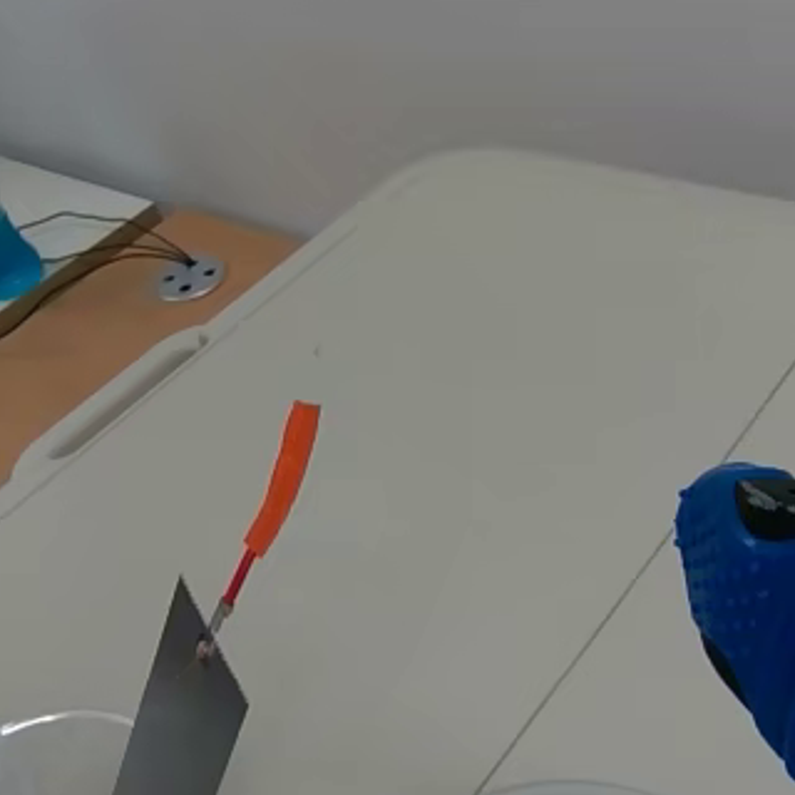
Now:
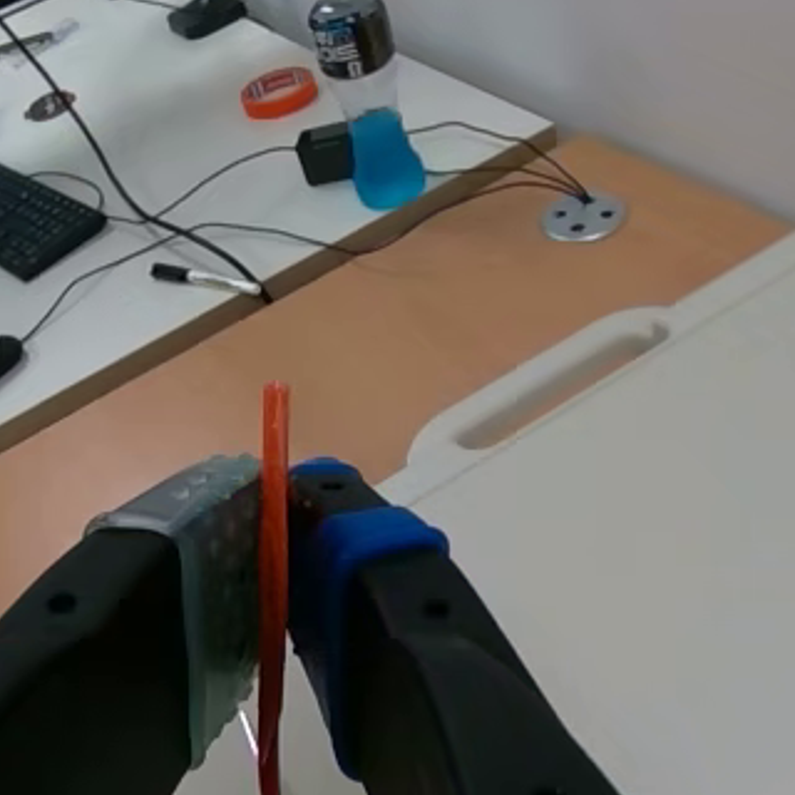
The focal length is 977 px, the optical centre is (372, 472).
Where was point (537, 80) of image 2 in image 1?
[136, 166]
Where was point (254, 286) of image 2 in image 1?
out of view
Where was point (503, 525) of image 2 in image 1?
[89, 508]
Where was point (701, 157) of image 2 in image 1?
[279, 213]
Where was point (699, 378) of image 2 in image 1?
[233, 368]
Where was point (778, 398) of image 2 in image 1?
[291, 370]
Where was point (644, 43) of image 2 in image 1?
[209, 124]
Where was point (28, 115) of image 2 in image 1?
out of view
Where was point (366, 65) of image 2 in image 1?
out of view
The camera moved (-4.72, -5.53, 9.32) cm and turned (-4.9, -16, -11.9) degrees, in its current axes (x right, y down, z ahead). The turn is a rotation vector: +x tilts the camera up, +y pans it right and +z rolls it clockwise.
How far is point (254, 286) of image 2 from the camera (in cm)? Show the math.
Same point in image 1: out of view, so can't triangulate
Estimated depth ≈ 89.8 cm
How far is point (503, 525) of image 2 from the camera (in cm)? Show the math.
Same point in image 1: (89, 508)
Lens distortion: small
With the camera's turn undone = (89, 508) rotated by (4.9, 16, 11.9) degrees = (375, 395)
Disparity in y = 395 − 525 = -130 px
Pixels from centre = 395 − 472 = -77 px
Depth = (focal length × move down − pixels from centre × move ahead) / disparity = (977 × (-5.53) − (-77) × 9.32) / (-130) = (-5402.81 − (-717.64)) / (-130) = -4685.17 / (-130) = 36.0 cm
